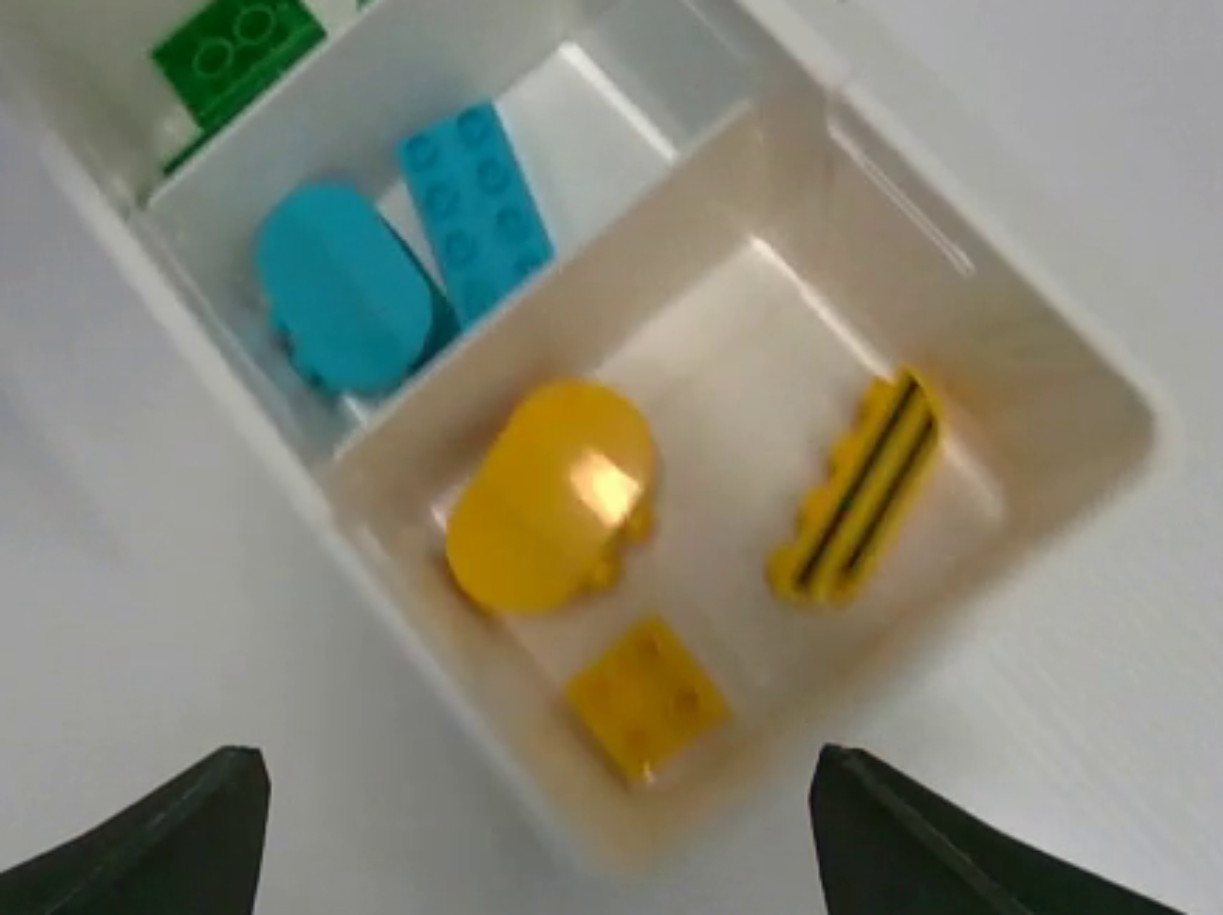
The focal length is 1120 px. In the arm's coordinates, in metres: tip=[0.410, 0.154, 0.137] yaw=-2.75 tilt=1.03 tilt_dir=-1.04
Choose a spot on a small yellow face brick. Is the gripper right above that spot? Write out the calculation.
Small yellow face brick: pixel (645, 701)
Where the gripper would land: (669, 784)
Error right in the picture ≈ -0.005 m
Error up in the picture ≈ 0.022 m
Picture right, in the arm's axes = (cos(yaw), sin(yaw)) = (cos(-2.75), sin(-2.75)) = (-0.924, -0.382)
Picture up, in the arm's axes = (-sin(yaw), cos(yaw)) = (0.382, -0.924)
Move = error right × picture right + error up × picture up = -0.005 × (-0.924, -0.382) + 0.022 × (0.382, -0.924) = (0.013, -0.018) m
Goal = tip + move = (0.410, 0.154) + (0.013, -0.018) = (0.423, 0.136) m
Distance to move = √(0.013² + (-0.018)²) = 0.022 m
Lined up (within 0.02 m)? 0.022 ≥ 0.02, so no
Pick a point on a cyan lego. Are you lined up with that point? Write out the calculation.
Cyan lego: pixel (470, 193)
Where the gripper would land: (669, 784)
Error right in the picture ≈ -0.049 m
Error up in the picture ≈ 0.163 m
Picture right, in the arm's axes = (cos(yaw), sin(yaw)) = (cos(-2.75), sin(-2.75)) = (-0.924, -0.382)
Picture up, in the arm's axes = (-sin(yaw), cos(yaw)) = (0.382, -0.924)
Move = error right × picture right + error up × picture up = -0.049 × (-0.924, -0.382) + 0.163 × (0.382, -0.924) = (0.108, -0.132) m
Goal = tip + move = (0.410, 0.154) + (0.108, -0.132) = (0.518, 0.022) m
Distance to move = √(0.108² + (-0.132)²) = 0.171 m
Lined up (within 0.02 m)? 0.171 ≥ 0.02, so no
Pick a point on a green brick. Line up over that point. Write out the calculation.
Green brick: pixel (258, 29)
Where the gripper would land: (669, 784)
Error right in the picture ≈ -0.115 m
Error up in the picture ≈ 0.226 m
Picture right, in the arm's axes = (cos(yaw), sin(yaw)) = (cos(-2.75), sin(-2.75)) = (-0.924, -0.382)
Picture up, in the arm's axes = (-sin(yaw), cos(yaw)) = (0.382, -0.924)
Move = error right × picture right + error up × picture up = -0.115 × (-0.924, -0.382) + 0.226 × (0.382, -0.924) = (0.193, -0.165) m
Goal = tip + move = (0.410, 0.154) + (0.193, -0.165) = (0.603, -0.011) m
Distance to move = √(0.193² + (-0.165)²) = 0.254 m
Lined up to begin with (within 0.02 m)? 0.254 ≥ 0.02, so no
